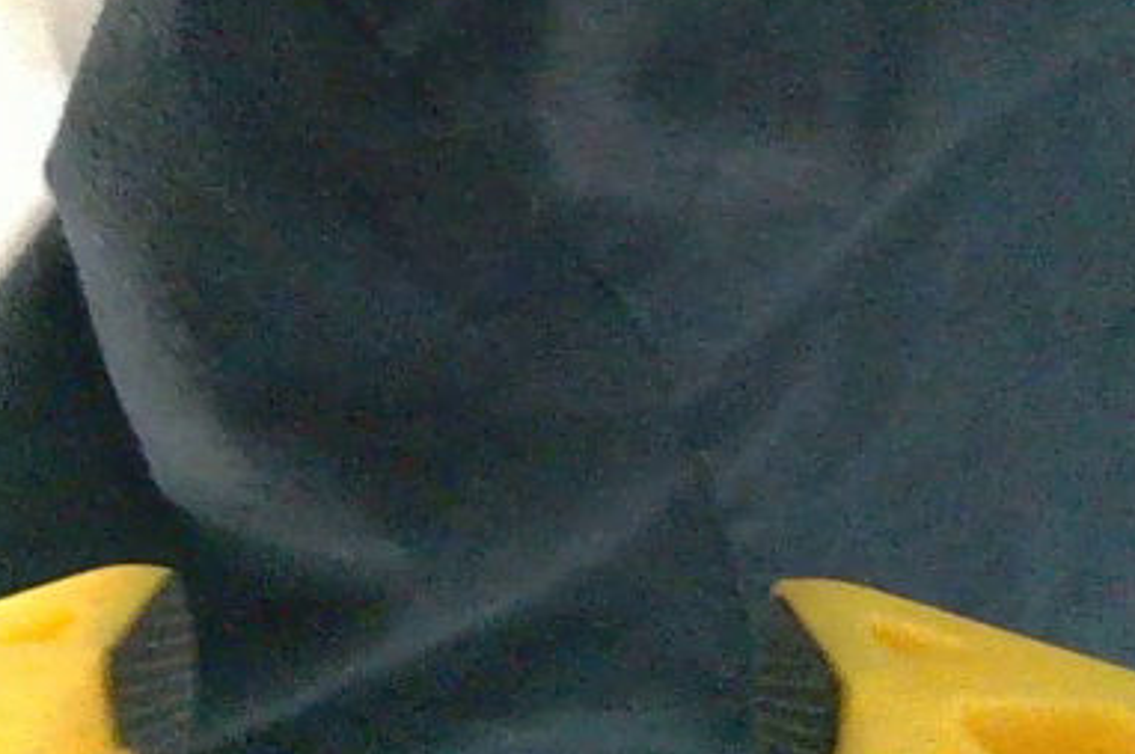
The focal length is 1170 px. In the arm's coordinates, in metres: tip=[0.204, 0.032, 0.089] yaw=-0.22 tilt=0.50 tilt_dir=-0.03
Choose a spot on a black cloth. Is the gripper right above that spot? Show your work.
Black cloth: at (753, 78)
Going straight down, the gripper lands at: (242, 329)
Gap right in the image ≈ 0.077 m
Gap up in the image ≈ 0.022 m
Image right, in the arm's axes = (cos(yaw), sin(yaw)) = (cos(-0.22), sin(-0.22)) = (0.976, -0.218)
Image up, in the arm's axes = (-sin(yaw), cos(yaw)) = (0.218, 0.976)
Move = gap right × image right + gap up × image up = 0.077 × (0.976, -0.218) + 0.022 × (0.218, 0.976) = (0.080, 0.005) m
Goal = tip + move = (0.204, 0.032) + (0.080, 0.005) = (0.284, 0.037) m
Length of the move = √(0.080² + 0.005²) = 0.080 m
Lined up (within 0.02 m)? 0.080 ≥ 0.02, so no
